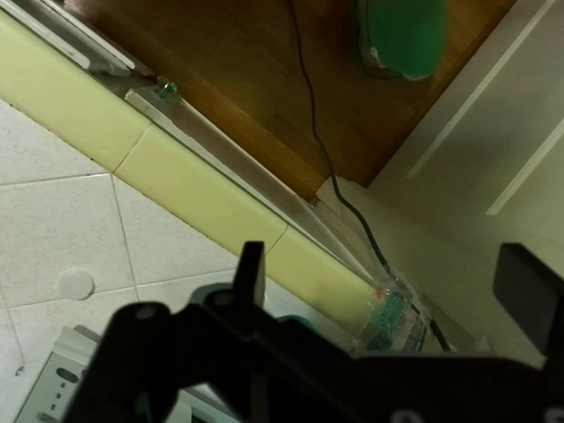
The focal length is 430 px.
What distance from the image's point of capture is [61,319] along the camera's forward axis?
0.406 m

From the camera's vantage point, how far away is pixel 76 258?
39.1 centimetres

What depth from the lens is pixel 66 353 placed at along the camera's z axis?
16.37 inches

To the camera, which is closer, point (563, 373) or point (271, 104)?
point (563, 373)

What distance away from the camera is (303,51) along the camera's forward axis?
1077 millimetres

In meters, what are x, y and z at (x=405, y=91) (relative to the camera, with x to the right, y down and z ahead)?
(0.335, -0.327, 1.165)

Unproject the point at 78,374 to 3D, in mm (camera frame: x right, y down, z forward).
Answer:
(-197, 159, 425)

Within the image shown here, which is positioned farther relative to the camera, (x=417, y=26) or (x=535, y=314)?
(x=417, y=26)

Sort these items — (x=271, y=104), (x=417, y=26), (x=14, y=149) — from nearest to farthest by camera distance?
(x=14, y=149)
(x=417, y=26)
(x=271, y=104)

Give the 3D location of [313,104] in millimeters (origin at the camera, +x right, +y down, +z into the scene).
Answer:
(82, -277, 1120)

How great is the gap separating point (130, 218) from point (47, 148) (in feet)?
0.284

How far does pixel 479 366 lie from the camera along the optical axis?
0.301ft

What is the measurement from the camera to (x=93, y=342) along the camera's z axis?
0.417m

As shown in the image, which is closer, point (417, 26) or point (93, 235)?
point (93, 235)

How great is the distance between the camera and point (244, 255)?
14.5 cm

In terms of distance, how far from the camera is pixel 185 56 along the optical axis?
1031 millimetres

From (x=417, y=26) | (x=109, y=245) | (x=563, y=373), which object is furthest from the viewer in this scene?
(x=417, y=26)

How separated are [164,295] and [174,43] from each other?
0.777 m

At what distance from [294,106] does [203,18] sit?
0.975 feet

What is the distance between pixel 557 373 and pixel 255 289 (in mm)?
77

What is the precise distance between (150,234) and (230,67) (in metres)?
0.757

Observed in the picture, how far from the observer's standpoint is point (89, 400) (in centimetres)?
8.2

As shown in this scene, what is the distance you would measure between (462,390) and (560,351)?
2.3 centimetres
